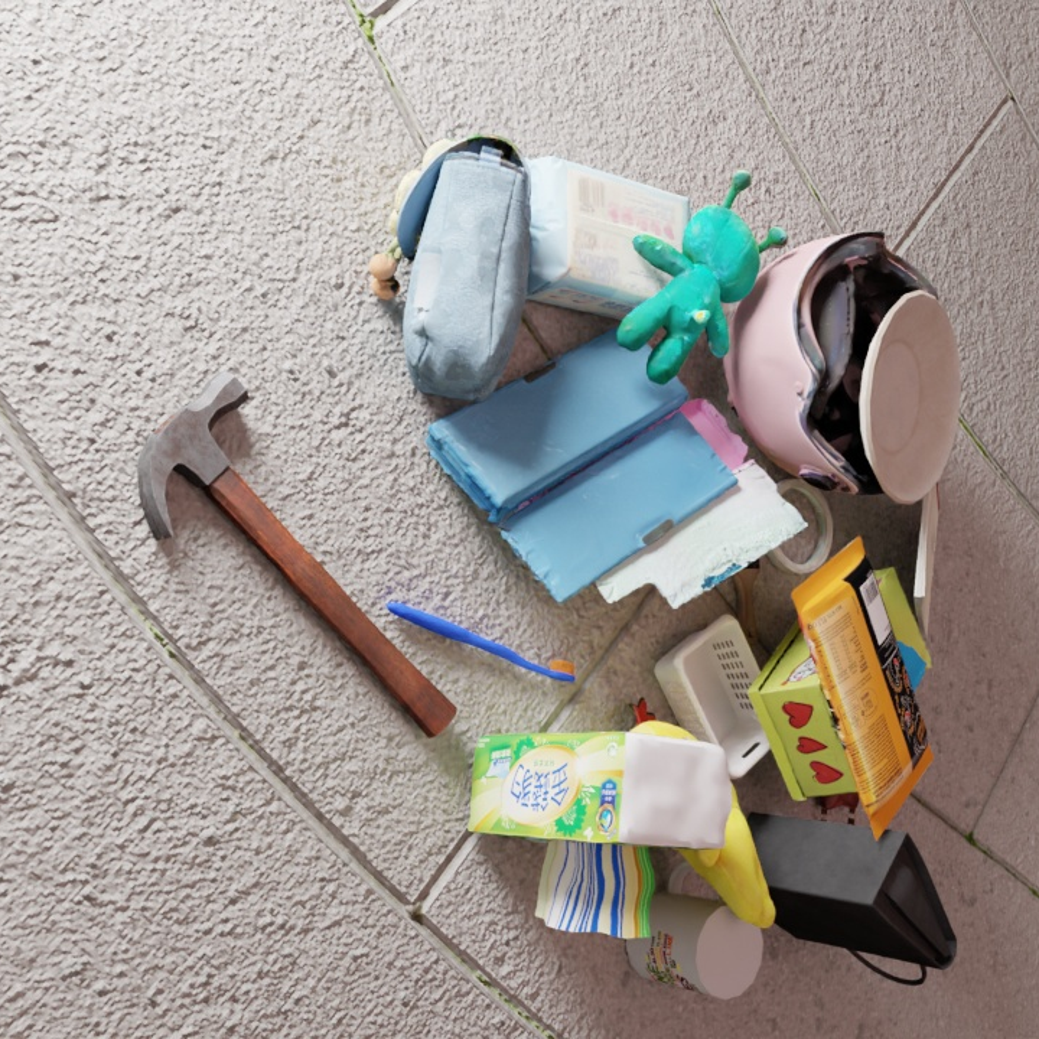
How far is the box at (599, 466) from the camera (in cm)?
107.6
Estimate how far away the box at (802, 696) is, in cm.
122.6
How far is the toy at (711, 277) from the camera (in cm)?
111.1
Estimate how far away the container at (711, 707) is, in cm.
117.3
